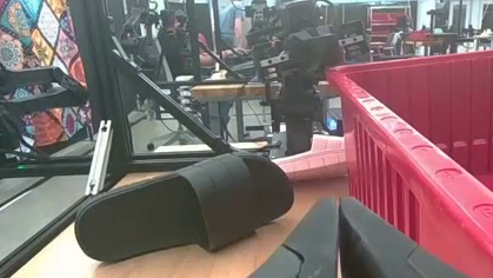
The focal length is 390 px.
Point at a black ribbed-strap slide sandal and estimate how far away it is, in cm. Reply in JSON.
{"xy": [201, 206], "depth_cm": 44.6}
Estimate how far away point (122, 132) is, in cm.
75.6
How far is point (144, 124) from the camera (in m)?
0.822
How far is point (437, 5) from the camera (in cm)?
468.6
